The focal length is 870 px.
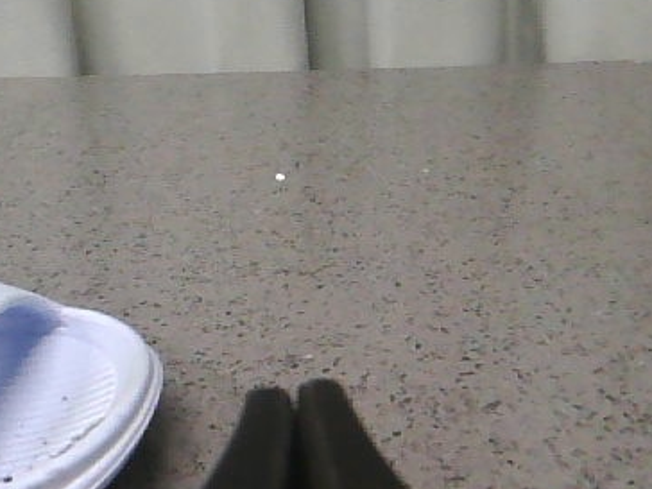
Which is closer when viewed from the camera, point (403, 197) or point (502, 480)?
point (502, 480)

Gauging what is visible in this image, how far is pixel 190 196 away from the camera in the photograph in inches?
16.46

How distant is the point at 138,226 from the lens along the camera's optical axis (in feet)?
1.27

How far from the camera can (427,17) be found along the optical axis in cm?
59.3

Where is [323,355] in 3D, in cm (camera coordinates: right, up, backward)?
(-0.1, -3.7, -29.1)

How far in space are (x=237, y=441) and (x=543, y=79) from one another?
0.51 m

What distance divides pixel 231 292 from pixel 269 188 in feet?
0.34

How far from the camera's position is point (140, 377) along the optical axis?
231mm

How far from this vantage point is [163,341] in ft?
0.99

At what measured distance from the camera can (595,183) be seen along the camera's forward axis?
415 millimetres

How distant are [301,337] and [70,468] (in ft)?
0.36

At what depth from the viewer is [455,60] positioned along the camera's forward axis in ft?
1.99

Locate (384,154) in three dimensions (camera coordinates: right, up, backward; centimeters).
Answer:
(3.1, 4.7, -45.9)

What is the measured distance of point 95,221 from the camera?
39.4 cm

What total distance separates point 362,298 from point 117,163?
0.635 feet

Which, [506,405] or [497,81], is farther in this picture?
[497,81]

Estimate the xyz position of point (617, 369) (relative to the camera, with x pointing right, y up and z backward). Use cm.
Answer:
(9.1, -3.9, -28.0)

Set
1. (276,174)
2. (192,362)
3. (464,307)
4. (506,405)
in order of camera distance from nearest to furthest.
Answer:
(506,405), (192,362), (464,307), (276,174)

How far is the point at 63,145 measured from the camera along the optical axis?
1.603 feet

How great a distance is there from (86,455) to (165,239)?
17.7 cm

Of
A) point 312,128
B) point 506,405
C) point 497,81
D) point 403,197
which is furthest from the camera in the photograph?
point 497,81

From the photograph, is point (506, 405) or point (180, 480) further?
point (506, 405)
